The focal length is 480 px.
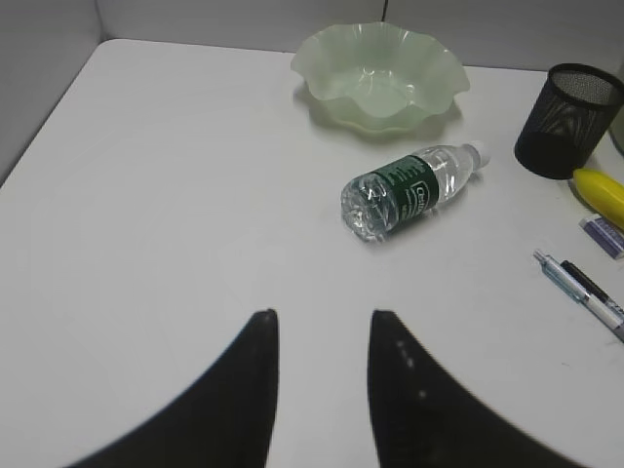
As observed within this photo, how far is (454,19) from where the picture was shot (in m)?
0.668

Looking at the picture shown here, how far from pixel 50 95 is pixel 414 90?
1.480ft

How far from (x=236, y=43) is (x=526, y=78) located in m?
0.424

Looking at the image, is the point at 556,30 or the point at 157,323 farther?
the point at 556,30

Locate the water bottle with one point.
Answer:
[414,188]

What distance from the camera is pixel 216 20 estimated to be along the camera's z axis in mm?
671

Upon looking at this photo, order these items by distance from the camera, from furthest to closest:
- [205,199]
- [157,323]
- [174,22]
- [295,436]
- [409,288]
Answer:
[174,22] → [205,199] → [409,288] → [157,323] → [295,436]

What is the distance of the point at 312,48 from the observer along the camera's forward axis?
2.092ft

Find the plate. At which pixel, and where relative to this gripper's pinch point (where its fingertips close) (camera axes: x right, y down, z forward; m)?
[380,73], offset (0.092, -0.231, 0.542)

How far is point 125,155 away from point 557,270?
1.498 ft

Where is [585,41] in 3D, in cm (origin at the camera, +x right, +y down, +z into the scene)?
(38.8, -24.8, 68.7)

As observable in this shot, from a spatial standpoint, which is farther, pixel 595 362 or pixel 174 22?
pixel 174 22

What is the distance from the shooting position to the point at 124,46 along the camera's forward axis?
68.5 cm

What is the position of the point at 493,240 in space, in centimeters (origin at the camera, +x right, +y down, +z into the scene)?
(18.2, 2.4, 48.1)

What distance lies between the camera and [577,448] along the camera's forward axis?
351 millimetres

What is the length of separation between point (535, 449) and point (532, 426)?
34.7 cm

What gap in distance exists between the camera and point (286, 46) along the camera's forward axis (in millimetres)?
696

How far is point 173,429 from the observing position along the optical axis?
70 mm

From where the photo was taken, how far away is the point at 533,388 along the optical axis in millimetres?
379
